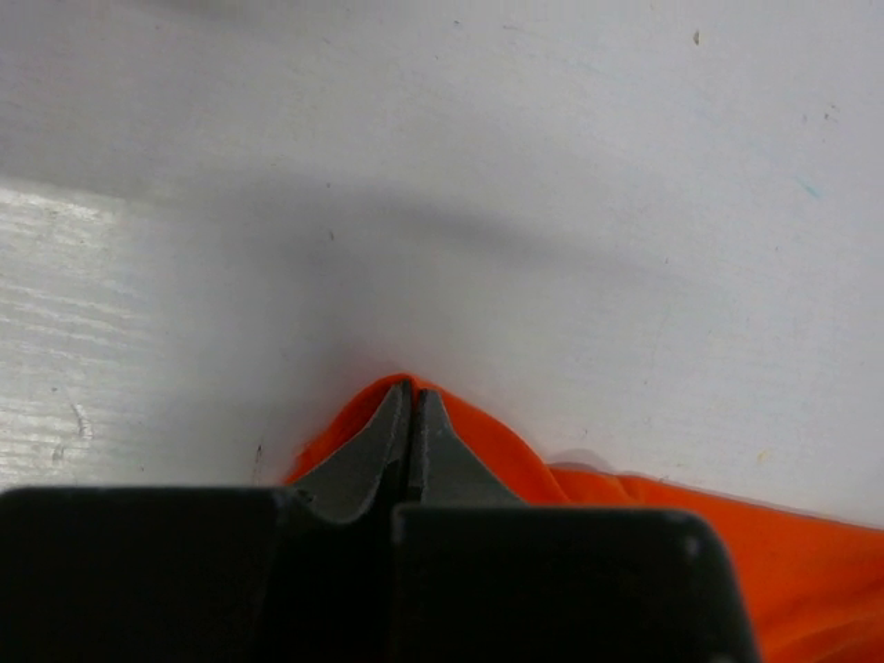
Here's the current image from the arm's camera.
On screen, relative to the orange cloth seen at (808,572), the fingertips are higher.
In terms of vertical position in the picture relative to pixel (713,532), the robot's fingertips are further up.
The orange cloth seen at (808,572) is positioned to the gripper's right.
